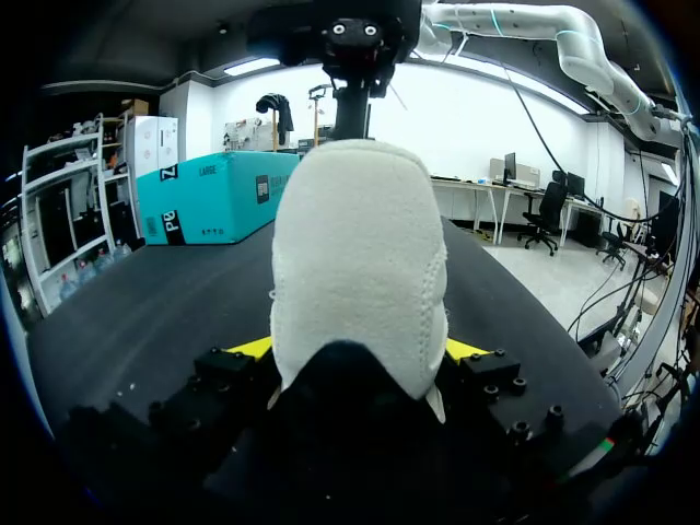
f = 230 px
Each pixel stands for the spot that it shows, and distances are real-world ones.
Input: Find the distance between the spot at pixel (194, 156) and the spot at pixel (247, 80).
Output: 147.7 cm.
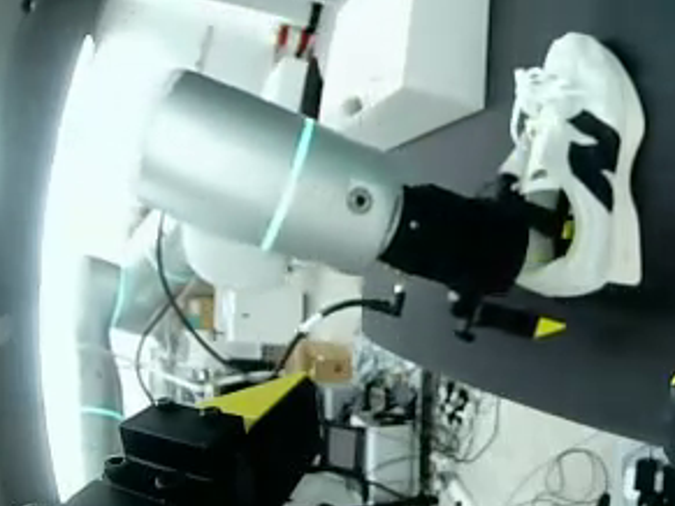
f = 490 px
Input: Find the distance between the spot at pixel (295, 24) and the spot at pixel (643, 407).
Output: 565.3 cm.
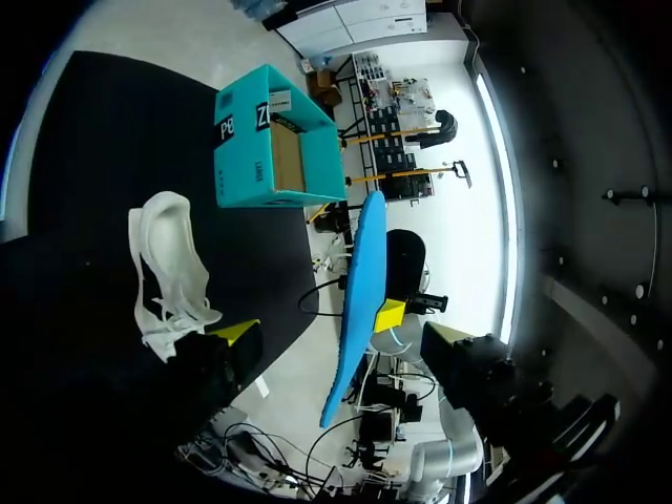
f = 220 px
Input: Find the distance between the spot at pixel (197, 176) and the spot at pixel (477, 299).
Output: 354.7 cm.
